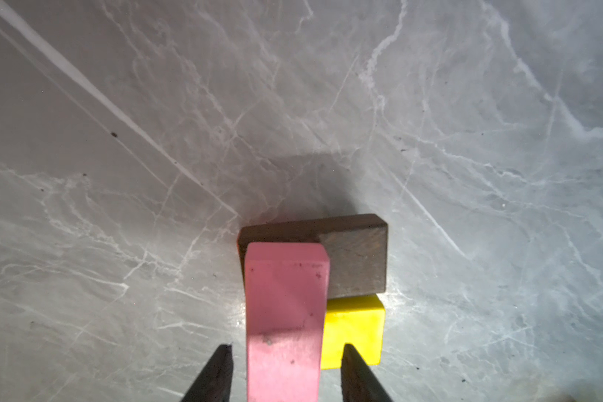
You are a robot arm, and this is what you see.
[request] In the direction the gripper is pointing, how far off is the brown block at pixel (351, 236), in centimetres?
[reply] 2.3 cm
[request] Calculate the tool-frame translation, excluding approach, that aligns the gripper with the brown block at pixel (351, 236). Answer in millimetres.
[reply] right 26 mm and up 38 mm
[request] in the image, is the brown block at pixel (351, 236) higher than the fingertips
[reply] yes
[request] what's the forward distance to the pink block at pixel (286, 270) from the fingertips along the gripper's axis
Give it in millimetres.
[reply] 6 mm
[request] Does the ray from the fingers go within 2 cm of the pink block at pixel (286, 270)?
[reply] no
